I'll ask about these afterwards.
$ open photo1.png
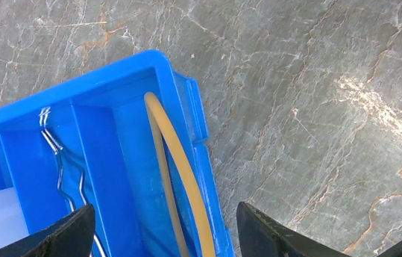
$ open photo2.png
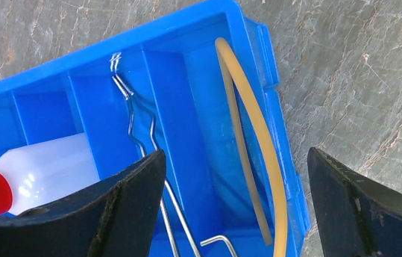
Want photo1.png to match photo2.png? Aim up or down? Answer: down
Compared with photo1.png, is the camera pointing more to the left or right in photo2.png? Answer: left
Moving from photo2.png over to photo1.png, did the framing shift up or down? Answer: up
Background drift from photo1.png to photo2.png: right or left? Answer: right
